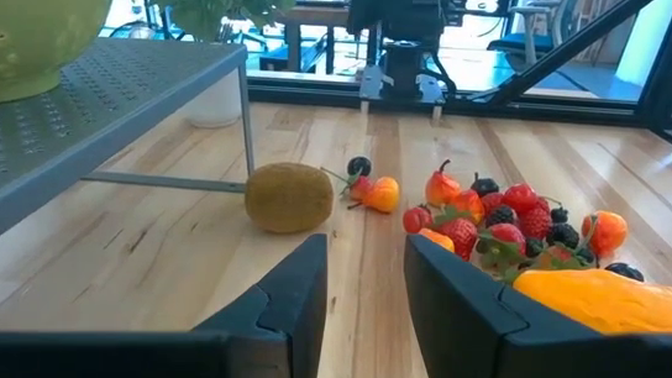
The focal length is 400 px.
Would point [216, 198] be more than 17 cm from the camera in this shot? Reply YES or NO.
YES
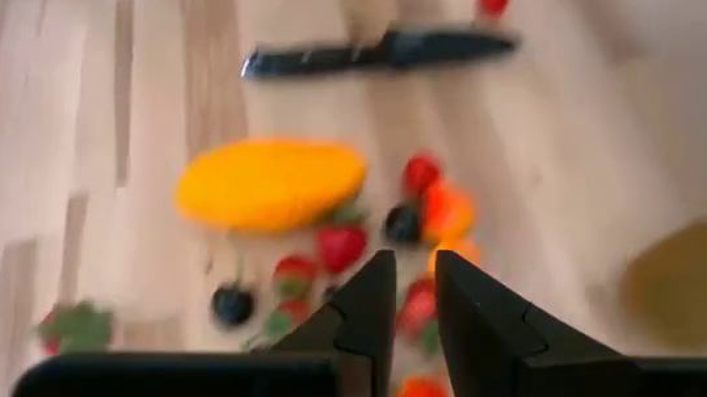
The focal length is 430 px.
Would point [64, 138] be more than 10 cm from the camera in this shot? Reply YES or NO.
YES
